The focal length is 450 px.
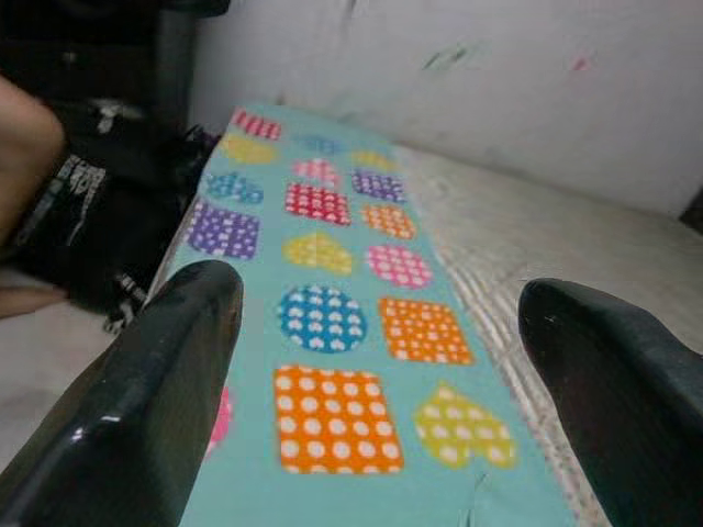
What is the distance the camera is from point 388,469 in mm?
463

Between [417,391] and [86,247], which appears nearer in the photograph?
[417,391]

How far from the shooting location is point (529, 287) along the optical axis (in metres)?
0.098

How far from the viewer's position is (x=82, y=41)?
0.884 metres

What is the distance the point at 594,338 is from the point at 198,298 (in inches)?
2.67

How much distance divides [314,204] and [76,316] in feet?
1.995

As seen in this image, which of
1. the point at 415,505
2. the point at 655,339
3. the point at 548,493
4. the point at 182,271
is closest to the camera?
the point at 655,339

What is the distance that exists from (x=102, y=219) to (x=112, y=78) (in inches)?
11.84

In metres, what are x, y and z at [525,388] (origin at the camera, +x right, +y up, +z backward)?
(0.242, -0.182, -0.640)

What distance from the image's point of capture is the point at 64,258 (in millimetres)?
1004

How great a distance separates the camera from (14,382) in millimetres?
851

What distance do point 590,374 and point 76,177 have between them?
1.130 m

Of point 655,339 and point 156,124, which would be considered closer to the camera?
point 655,339

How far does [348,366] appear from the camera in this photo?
0.574 m

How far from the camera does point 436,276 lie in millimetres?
828

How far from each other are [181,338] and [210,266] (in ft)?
0.089

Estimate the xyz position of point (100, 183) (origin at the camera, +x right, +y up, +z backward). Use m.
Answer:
(-0.563, 0.169, -0.978)

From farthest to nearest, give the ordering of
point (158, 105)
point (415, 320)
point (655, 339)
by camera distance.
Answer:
point (158, 105) > point (415, 320) > point (655, 339)

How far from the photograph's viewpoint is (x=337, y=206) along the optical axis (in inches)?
36.59

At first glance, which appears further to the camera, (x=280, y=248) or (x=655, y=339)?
(x=280, y=248)

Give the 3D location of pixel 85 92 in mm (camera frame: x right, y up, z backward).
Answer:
(-577, 357, -946)

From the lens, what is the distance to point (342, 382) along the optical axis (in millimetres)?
547

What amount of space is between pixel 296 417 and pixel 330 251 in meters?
0.355
